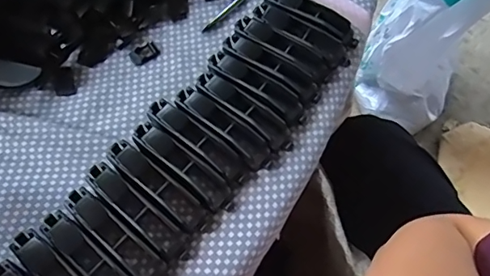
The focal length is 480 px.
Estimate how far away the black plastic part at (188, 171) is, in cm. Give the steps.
Endpoints: (137, 129), (226, 202)
Actual span: about 7.1 cm
Span in the image = sqrt((226 - 137)^2 + (202 - 129)^2) = 115 px
Distance = focal length * actual span / span in the image = 480 * 7.1 / 115 = 29.6 cm
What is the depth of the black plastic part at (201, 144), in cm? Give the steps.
Endpoints: (153, 104), (245, 177)
Actual span: about 7.5 cm
Span in the image = sqrt((245 - 153)^2 + (177 - 104)^2) = 117 px
Distance = focal length * actual span / span in the image = 480 * 7.5 / 117 = 30.8 cm
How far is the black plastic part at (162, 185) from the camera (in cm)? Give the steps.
Endpoints: (113, 144), (202, 224)
Actual span: about 7.2 cm
Span in the image = sqrt((202 - 113)^2 + (224 - 144)^2) = 120 px
Distance = focal length * actual span / span in the image = 480 * 7.2 / 120 = 28.8 cm
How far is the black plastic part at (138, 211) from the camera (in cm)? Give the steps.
Endpoints: (90, 168), (181, 253)
Actual span: about 7.2 cm
Span in the image = sqrt((181 - 90)^2 + (253 - 168)^2) = 125 px
Distance = focal length * actual span / span in the image = 480 * 7.2 / 125 = 27.6 cm
